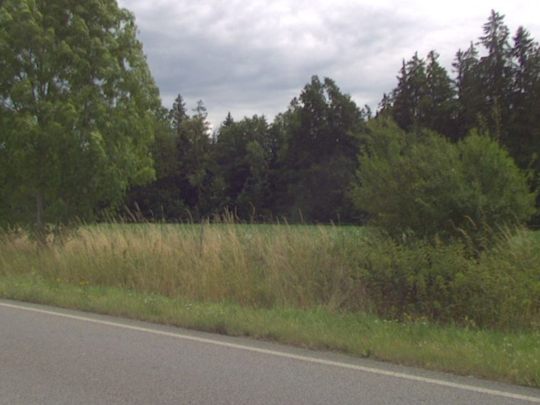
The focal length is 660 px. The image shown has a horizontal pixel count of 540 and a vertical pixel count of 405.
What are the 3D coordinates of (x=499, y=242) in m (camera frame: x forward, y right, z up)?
(10.22, 3.44, -0.59)

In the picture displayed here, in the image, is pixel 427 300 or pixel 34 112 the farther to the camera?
pixel 34 112

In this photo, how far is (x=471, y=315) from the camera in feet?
29.4

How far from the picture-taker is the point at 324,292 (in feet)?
36.3

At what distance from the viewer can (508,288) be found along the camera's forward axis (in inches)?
337

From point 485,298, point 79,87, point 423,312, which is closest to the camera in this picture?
point 485,298

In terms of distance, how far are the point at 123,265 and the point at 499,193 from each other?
7445 mm

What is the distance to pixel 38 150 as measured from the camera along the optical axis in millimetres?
18852

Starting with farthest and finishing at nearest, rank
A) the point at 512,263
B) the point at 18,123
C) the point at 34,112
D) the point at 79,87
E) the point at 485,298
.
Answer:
the point at 79,87, the point at 34,112, the point at 18,123, the point at 512,263, the point at 485,298

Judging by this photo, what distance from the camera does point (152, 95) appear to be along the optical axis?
19.3 metres

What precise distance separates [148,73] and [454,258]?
40.6ft

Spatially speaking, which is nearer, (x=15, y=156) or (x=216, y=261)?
(x=216, y=261)

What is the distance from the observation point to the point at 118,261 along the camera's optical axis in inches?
522

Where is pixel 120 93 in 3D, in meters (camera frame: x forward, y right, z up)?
(21.23, -4.94, 3.48)

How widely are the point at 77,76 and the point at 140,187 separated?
3.84 metres

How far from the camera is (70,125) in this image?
56.5 feet

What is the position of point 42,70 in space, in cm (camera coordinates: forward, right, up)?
(1803, -644, 364)

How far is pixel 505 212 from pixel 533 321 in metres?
2.33

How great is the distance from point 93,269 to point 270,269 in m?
3.78

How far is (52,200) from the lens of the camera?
21.5m

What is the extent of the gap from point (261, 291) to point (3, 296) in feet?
14.2

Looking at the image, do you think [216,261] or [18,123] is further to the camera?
[18,123]

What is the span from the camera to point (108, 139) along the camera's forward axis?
17.3 meters
